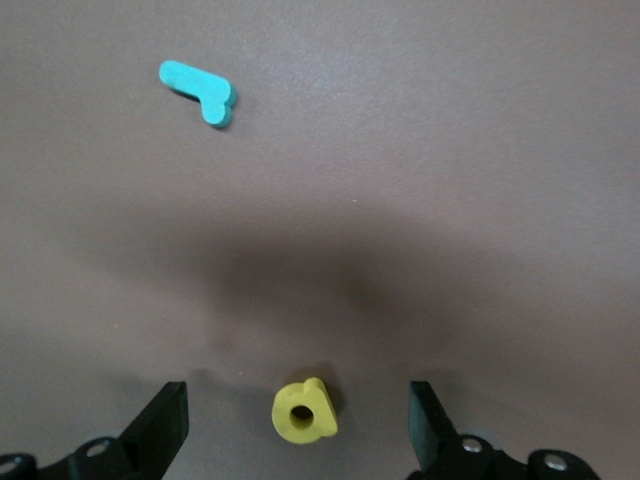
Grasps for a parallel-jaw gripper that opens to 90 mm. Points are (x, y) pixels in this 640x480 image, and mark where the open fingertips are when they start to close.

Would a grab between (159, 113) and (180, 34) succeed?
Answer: Yes

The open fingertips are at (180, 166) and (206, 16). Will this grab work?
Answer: Yes

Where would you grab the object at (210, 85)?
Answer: [[185, 146], [213, 40]]

